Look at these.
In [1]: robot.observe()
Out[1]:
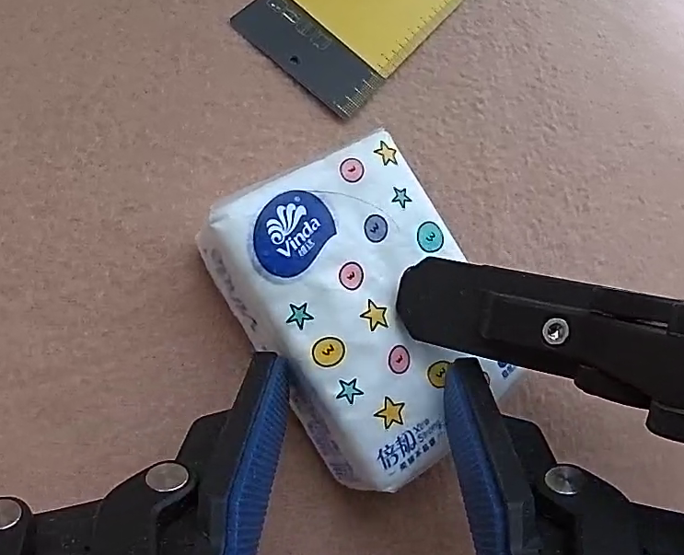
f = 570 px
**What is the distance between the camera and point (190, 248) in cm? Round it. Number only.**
14

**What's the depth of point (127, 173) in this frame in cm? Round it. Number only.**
14

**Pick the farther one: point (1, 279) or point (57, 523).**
point (1, 279)

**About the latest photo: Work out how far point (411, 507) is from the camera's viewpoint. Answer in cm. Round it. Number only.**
15

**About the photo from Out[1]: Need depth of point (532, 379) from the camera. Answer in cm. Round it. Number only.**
17

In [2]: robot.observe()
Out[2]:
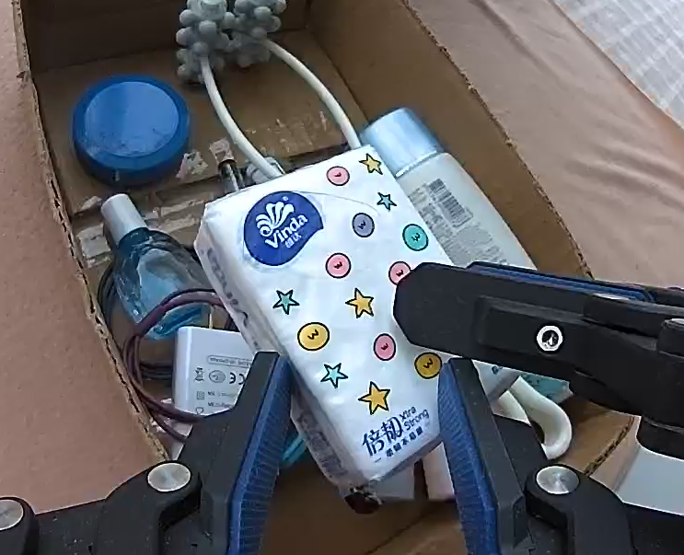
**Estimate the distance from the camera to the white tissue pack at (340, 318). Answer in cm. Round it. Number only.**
13

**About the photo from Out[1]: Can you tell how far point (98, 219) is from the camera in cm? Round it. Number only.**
13

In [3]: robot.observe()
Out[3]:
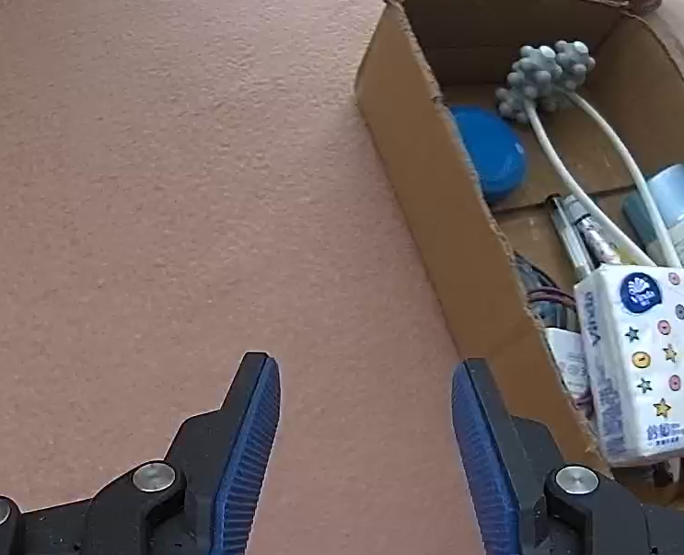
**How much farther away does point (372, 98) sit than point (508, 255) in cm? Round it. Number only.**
7

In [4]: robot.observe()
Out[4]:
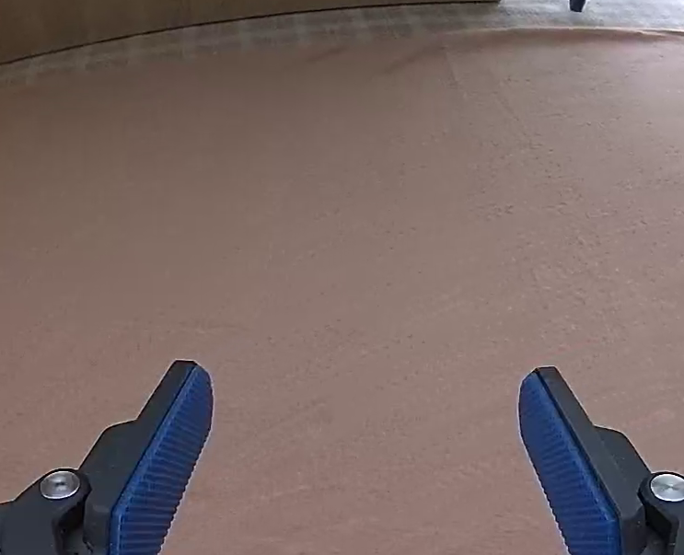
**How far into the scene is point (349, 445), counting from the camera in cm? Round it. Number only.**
26

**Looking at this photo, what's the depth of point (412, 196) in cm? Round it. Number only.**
34

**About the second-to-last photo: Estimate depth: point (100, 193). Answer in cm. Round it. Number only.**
22

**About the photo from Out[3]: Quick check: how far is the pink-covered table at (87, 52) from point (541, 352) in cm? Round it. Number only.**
24

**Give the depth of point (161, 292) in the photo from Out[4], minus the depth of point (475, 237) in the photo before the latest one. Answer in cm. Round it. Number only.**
11

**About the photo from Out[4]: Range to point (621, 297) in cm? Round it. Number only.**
30

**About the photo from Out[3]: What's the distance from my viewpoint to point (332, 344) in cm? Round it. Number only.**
22

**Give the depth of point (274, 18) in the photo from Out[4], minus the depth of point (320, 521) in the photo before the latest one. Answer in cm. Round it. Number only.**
25

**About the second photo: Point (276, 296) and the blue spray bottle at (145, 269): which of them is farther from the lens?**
blue spray bottle at (145, 269)

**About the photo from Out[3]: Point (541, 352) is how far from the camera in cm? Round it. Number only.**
17

